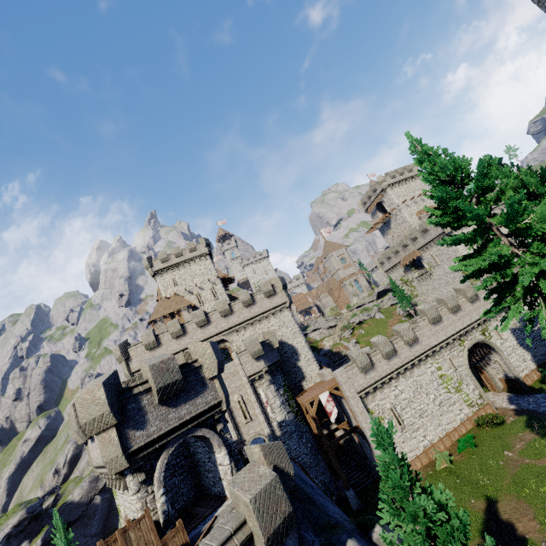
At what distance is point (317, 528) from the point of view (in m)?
11.7

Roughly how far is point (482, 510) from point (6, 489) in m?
101

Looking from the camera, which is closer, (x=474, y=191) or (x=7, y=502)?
(x=474, y=191)

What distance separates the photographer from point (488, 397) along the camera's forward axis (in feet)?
93.4

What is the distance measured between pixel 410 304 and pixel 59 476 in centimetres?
8713

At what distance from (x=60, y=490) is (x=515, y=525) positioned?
3076 inches

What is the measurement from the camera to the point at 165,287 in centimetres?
4631

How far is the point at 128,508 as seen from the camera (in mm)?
12188

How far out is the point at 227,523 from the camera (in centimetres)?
912

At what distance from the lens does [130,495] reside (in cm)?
1138

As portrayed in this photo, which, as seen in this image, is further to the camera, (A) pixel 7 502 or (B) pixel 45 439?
(B) pixel 45 439

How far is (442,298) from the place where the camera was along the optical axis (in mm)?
31156

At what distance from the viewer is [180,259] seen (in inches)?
1885

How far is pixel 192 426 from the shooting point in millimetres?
13336

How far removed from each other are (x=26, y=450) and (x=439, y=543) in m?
105

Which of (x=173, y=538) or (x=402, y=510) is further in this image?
(x=173, y=538)

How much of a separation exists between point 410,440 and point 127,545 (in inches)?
1002

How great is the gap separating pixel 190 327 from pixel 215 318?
3.03 metres

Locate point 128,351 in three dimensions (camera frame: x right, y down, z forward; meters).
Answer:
(-16.26, 8.78, 30.70)

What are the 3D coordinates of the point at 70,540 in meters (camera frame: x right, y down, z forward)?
(-31.77, 41.94, 42.81)

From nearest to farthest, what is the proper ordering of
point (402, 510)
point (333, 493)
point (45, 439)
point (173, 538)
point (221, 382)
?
point (402, 510)
point (173, 538)
point (221, 382)
point (333, 493)
point (45, 439)

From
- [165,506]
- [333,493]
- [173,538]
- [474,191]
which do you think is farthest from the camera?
[333,493]

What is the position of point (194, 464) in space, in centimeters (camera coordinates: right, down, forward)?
(-469, 1138, 1622)
